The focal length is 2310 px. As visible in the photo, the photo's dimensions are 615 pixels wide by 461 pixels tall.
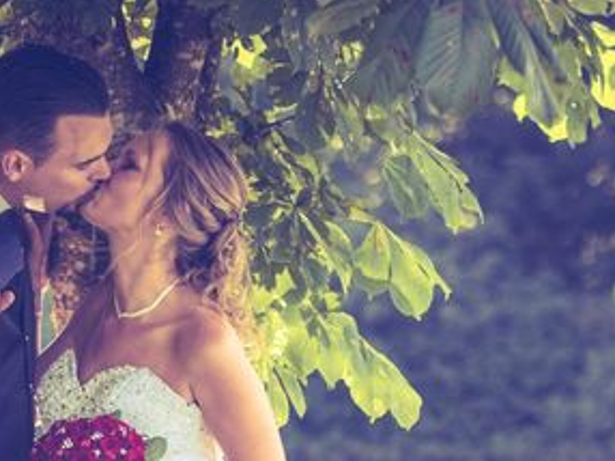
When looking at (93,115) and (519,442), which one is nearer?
(93,115)

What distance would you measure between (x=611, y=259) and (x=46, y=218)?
12496 millimetres

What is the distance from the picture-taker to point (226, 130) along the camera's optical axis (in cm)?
582

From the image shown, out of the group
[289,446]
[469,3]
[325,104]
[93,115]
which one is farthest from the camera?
[289,446]

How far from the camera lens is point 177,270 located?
4.83 m

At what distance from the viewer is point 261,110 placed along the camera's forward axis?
5901 mm

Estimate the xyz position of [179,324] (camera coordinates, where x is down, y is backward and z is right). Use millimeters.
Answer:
(193, -4752, -264)

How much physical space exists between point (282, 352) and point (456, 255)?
11.1 meters

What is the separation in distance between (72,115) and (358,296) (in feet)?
40.8

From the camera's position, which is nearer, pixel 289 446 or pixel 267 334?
pixel 267 334

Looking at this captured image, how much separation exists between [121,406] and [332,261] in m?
1.34

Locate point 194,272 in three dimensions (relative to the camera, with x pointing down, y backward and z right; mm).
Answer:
(87, -4805, -235)

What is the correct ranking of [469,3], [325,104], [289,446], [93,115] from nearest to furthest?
[469,3], [93,115], [325,104], [289,446]

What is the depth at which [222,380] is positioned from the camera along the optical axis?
15.3 ft

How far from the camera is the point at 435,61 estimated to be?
10.9ft

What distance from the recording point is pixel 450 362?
16.8m

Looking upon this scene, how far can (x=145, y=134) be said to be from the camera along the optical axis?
15.9 feet

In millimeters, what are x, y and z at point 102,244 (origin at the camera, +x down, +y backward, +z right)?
(31, -5084, -453)

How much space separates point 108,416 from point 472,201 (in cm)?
169

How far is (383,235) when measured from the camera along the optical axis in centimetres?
590

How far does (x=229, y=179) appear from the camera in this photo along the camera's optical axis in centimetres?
480

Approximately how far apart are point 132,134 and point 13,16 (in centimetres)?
46
